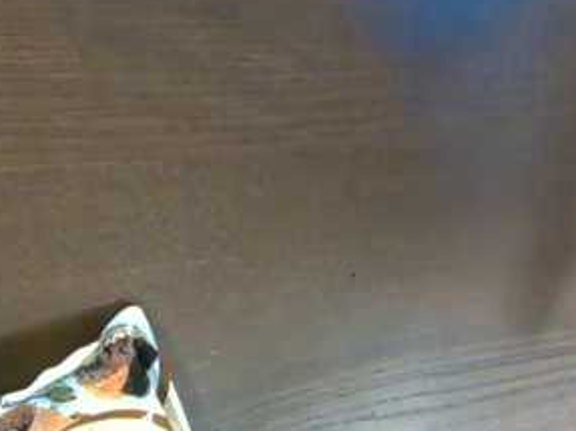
Which one is farther, camera-wise: point [538, 125] or point [304, 415]? Format: JSON
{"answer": "point [538, 125]"}
At what distance from the camera does point [207, 299] appear, in centimetres? A rough figure will do. Format: JSON
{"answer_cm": 34}
Please report the distance between the lens and point [157, 241]. (Unit: centimetres) A rough figure will do. Format: JSON
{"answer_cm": 33}
depth of point [548, 189]
(Unit: centimetres) A rough figure will do. Format: JSON
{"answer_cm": 48}
I'd like the distance from the camera to point [45, 251]. (Unit: centimetres) A rough figure will do. Format: JSON
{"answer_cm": 29}
Point [344, 231] is how far from the camera, in centimetres? A rough figure will do. Format: JSON
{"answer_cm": 39}
Find the real distance, not the image one, between point [304, 415] and point [45, 251]. (Unit: centimetres) A rough figure will do. Format: JSON
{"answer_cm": 17}
